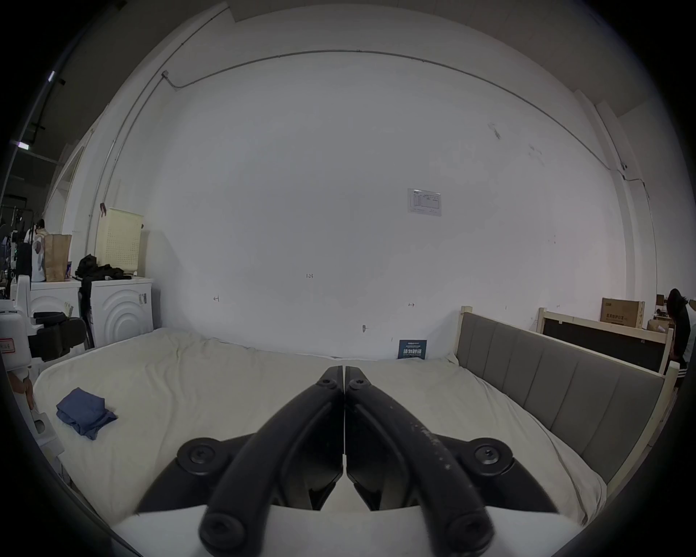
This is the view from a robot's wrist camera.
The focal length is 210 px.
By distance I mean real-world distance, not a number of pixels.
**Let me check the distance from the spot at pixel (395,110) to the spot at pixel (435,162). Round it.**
51 cm

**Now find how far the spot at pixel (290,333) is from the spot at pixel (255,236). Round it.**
63 cm

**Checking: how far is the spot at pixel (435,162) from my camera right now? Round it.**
116 cm

